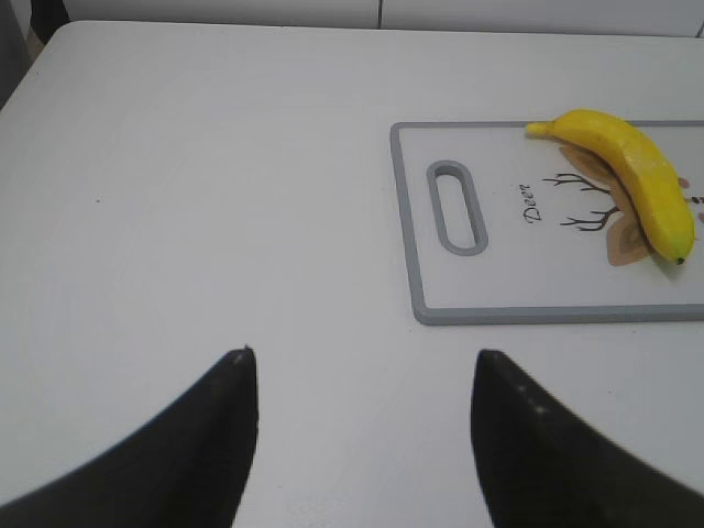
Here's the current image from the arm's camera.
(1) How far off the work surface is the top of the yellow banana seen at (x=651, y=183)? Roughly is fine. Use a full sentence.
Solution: Measured up from the work surface, the highest point of the yellow banana seen at (x=651, y=183) is at 4 cm.
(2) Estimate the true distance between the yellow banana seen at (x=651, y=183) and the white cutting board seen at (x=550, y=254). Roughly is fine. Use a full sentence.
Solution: distance from the yellow banana seen at (x=651, y=183) to the white cutting board seen at (x=550, y=254) is roughly 10 cm
